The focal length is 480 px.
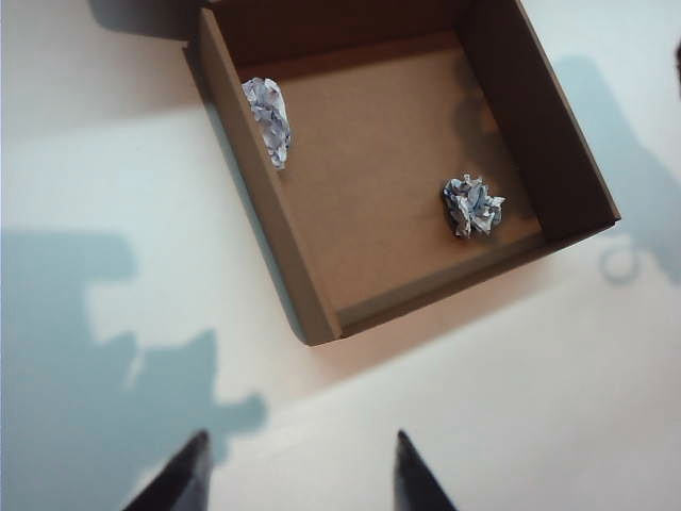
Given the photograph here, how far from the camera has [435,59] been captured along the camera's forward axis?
0.370 meters

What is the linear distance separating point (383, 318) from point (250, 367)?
0.083 meters

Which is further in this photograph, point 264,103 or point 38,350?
point 264,103

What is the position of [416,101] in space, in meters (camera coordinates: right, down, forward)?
(0.049, -0.114, 0.356)

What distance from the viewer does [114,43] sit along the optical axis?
0.296 meters

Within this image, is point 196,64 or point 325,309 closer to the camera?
point 325,309

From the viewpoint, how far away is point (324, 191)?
1.046 ft

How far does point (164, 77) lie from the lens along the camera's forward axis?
0.301m

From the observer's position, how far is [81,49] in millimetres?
289

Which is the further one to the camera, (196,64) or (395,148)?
(395,148)

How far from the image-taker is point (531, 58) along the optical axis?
32.9 centimetres

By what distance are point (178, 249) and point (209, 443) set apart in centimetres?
11.0

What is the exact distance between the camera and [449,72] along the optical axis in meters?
0.372

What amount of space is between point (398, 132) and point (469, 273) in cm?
11.2

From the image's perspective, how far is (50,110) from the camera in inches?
10.89

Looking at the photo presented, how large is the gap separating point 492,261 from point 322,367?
146 millimetres

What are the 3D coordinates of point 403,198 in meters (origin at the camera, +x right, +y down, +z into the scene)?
(0.038, -0.041, 0.336)

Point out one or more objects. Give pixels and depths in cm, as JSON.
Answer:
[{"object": "side wall", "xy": [252, 158], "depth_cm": 26.4}]
